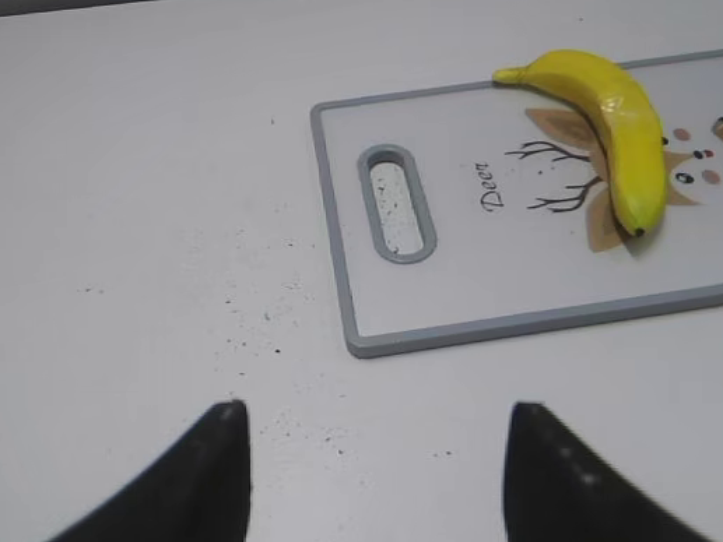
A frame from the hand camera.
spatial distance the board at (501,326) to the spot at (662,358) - 9 cm
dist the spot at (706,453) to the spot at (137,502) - 34 cm
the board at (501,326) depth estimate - 40 cm
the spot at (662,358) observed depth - 39 cm
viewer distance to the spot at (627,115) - 46 cm
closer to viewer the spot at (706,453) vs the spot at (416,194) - the spot at (706,453)
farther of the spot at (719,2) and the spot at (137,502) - the spot at (719,2)
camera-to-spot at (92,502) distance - 35 cm
